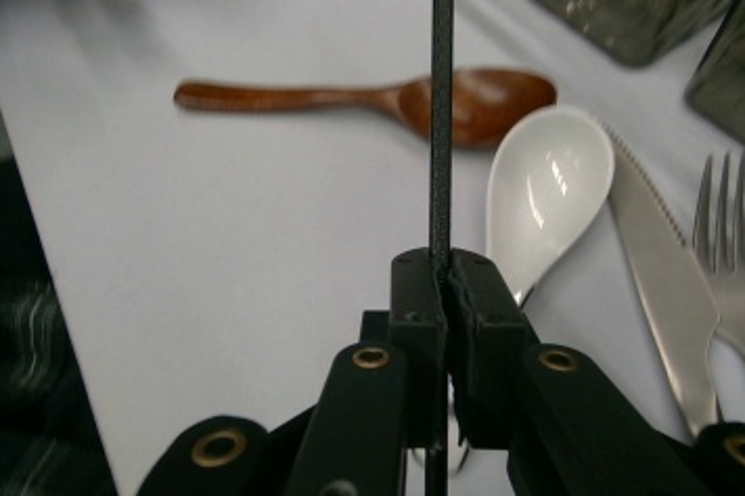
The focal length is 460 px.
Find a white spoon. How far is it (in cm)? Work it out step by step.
Position in the image: (555, 162)
Endpoints: (495, 159), (583, 233)
Size in the image = sqrt((583 - 495)**2 + (233 - 159)**2) = 115 px
Real size ~ 4.2 cm
Distance = focal length * real size / size in the image = 460 * 4.2 / 115 = 16.8 cm
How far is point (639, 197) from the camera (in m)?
0.170
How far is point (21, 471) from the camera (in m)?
0.237
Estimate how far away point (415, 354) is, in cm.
7.4
